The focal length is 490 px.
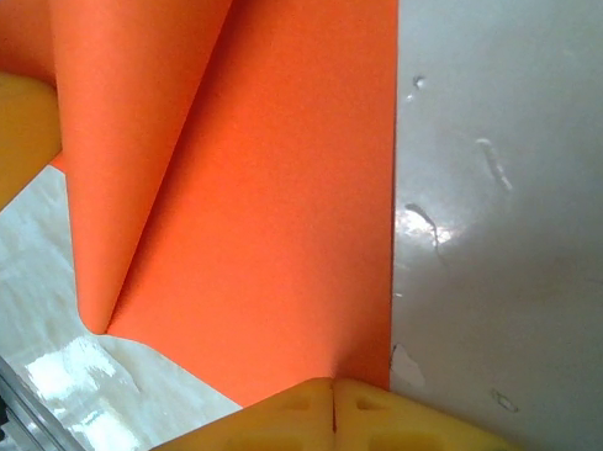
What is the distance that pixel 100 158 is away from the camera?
8.7cm

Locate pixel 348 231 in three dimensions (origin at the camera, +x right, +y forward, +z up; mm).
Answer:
(8, 77, -1)

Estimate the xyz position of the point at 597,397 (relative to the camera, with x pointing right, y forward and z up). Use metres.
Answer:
(0.037, 0.059, -0.022)

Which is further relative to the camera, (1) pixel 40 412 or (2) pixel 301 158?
(1) pixel 40 412

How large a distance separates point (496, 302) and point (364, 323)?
24 mm

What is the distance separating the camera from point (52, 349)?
0.215m

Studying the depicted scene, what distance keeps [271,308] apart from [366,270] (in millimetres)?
27

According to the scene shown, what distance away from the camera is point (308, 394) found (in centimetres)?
8.3

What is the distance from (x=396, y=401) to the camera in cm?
7.9

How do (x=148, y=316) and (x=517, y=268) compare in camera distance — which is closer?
(x=517, y=268)

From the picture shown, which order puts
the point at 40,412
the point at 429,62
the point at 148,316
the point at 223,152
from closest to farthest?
the point at 429,62 → the point at 223,152 → the point at 148,316 → the point at 40,412

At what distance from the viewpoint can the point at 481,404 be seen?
7.1cm

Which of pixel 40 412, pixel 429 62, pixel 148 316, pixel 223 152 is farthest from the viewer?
pixel 40 412

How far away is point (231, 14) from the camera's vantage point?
0.076 m

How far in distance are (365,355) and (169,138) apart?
51mm

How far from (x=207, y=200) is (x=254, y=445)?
4.7 cm

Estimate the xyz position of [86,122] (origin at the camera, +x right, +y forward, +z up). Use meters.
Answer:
(-0.036, 0.082, 0.017)

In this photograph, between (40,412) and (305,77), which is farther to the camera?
(40,412)

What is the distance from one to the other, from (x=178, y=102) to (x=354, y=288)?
0.042 m

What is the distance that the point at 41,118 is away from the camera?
0.105 meters

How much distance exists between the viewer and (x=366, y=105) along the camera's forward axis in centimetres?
6.7

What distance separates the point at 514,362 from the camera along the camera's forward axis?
6.5 centimetres

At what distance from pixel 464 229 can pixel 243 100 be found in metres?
0.042
